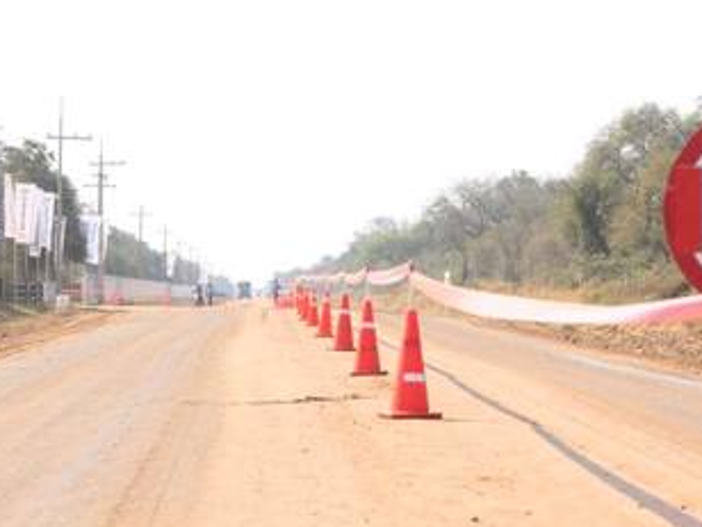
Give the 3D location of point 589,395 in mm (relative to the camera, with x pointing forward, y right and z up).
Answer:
(19240, 2909, -1614)

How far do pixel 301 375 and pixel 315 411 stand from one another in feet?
17.3

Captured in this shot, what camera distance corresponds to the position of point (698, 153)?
492 centimetres

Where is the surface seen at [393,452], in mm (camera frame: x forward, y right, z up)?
(12536, 335, -1504)

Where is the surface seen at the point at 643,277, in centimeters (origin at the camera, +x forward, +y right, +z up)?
(5463, 1013, -47)

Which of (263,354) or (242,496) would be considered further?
(263,354)

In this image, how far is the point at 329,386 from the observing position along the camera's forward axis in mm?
19180

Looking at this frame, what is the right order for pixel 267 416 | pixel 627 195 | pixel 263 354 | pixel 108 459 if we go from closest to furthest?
pixel 108 459, pixel 267 416, pixel 263 354, pixel 627 195

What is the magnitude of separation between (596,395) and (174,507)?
10294 millimetres

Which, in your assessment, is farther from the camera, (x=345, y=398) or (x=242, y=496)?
(x=345, y=398)

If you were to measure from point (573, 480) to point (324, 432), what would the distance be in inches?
139

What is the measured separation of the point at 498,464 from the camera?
11.9 metres

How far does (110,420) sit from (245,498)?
215 inches

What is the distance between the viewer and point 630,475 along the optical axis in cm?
1149

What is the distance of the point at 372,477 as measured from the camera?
438 inches

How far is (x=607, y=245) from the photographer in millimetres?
72836

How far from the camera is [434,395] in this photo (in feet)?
58.9

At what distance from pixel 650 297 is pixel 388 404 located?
35.7 m

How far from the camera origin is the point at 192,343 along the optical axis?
32620mm

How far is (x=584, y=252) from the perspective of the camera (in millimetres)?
73903

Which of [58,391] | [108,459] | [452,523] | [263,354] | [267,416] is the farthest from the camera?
[263,354]

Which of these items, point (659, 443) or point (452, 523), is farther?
point (659, 443)

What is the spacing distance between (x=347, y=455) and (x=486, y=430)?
2253 mm
